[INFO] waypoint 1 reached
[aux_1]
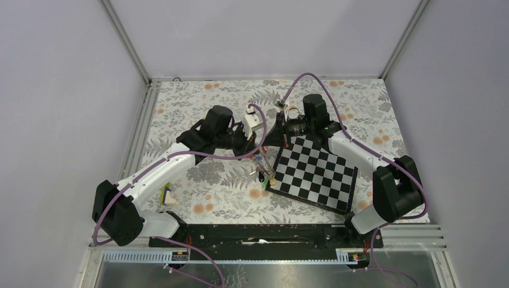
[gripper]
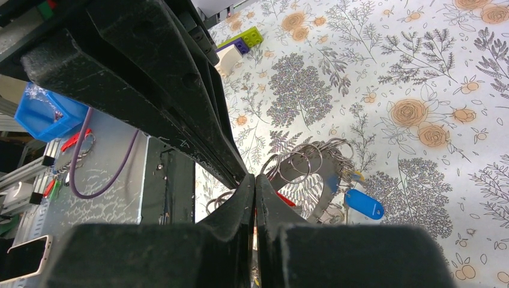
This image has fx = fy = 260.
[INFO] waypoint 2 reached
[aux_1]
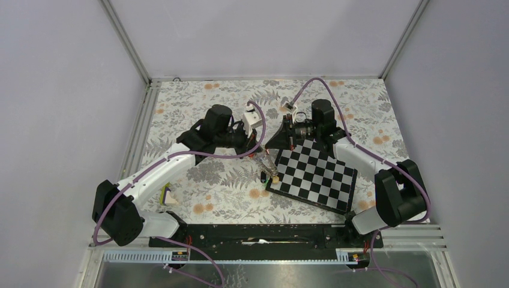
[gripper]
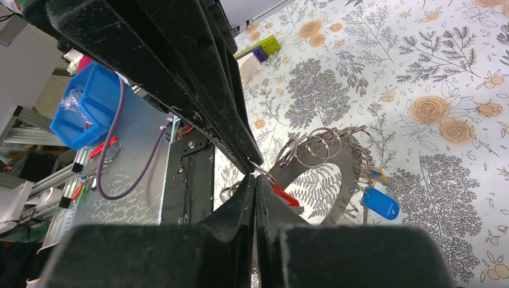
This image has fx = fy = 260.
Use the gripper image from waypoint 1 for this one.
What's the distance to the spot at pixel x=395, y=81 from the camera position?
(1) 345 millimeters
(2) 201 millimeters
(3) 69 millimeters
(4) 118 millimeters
(1) 345 millimeters
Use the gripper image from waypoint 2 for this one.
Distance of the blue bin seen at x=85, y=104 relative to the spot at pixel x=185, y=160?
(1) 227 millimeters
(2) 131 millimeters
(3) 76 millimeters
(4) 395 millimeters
(4) 395 millimeters
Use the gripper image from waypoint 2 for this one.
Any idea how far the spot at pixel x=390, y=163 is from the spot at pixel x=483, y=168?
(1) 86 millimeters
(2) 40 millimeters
(1) 86 millimeters
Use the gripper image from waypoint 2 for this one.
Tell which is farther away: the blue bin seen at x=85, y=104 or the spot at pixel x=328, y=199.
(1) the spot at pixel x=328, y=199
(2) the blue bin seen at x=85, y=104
(2) the blue bin seen at x=85, y=104
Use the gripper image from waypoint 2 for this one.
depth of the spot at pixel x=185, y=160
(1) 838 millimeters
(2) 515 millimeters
(2) 515 millimeters
